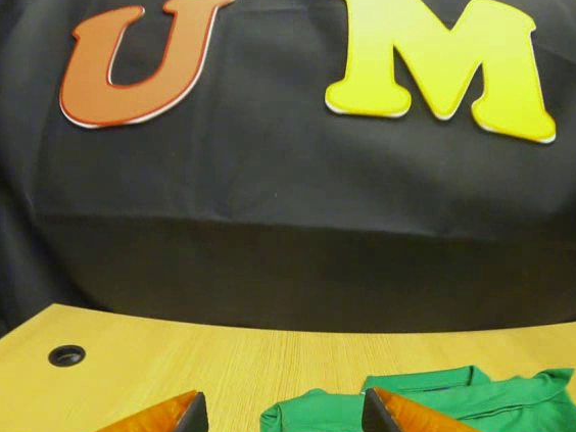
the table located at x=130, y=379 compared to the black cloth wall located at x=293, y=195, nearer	The table
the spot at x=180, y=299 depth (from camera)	43 cm
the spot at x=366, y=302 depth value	41 cm
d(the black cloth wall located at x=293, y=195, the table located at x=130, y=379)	31 cm
